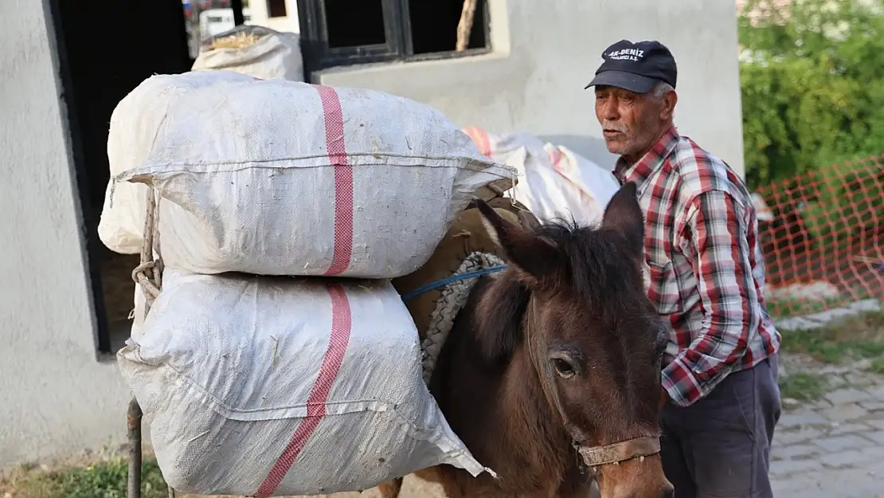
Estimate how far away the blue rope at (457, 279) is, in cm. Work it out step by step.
Endpoints: (401, 297), (503, 264)
Physical size ≈ 35.8 cm
Size in the image = √((503 - 401)² + (297 - 264)²) = 107 px
Focal length ≈ 760 px
Distance = focal length × physical size / size in the image = 760 × 35.8 / 107 = 254.3 cm
